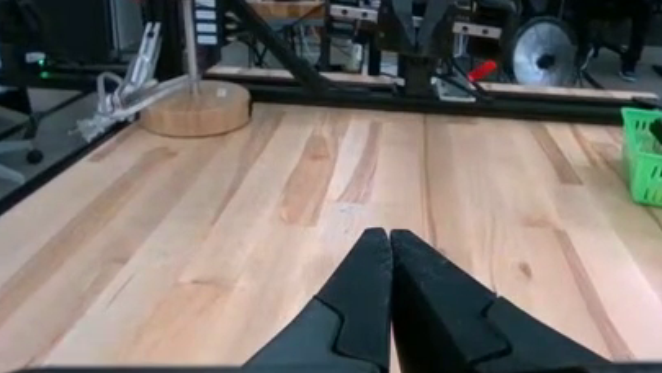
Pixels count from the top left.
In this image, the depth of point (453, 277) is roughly 3.3 inches.
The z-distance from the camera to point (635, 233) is 18.3 inches.
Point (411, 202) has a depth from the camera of 20.2 inches.
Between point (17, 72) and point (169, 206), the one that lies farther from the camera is point (17, 72).
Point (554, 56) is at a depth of 121.1 inches.
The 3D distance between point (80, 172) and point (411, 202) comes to 13.4 inches.
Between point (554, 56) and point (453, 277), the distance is 132.2 inches.
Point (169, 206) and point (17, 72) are 20.5 inches apart.
